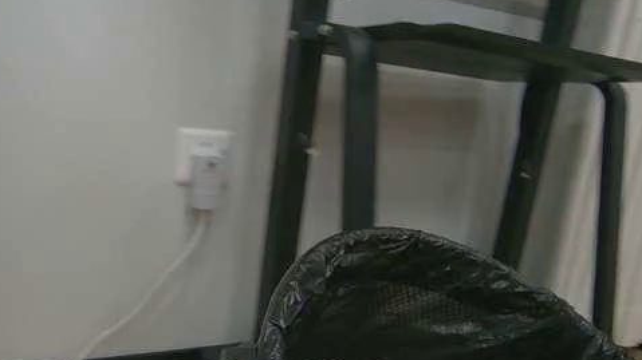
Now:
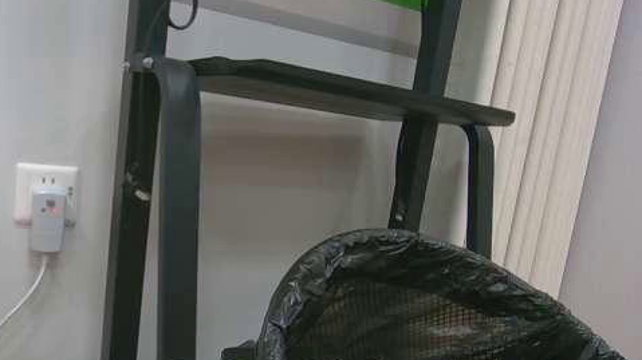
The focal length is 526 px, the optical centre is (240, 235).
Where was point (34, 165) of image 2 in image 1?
[194, 130]
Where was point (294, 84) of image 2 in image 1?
[466, 47]
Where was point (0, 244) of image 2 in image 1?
[165, 203]
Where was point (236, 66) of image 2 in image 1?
[421, 30]
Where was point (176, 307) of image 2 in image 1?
hidden
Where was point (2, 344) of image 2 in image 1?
[164, 294]
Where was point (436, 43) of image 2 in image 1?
[566, 3]
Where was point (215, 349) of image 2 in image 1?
hidden
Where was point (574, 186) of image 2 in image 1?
out of view
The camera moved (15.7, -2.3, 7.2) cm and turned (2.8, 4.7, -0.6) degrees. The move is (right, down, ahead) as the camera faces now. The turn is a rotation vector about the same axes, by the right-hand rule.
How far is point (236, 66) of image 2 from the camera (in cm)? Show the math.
Same point in image 1: (421, 30)
Lens distortion: small
Corrected for the turn = (421, 30) rotated by (-2.8, -4.7, 0.6) degrees = (373, 65)
Shift in x = 373 - 236 = 137 px
Pixels from centre = 373 - 240 = 133 px
Depth = (focal length * move right - pixels from centre * move ahead) / shift = (526 * 15.7 - 133 * 7.2) / 137 = (8258.2 - 957.6) / 137 = 7300.6 / 137 = 53.3 cm
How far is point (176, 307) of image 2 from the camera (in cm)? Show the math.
Same point in image 1: hidden, so can't triangulate
Depth: about 55.4 cm
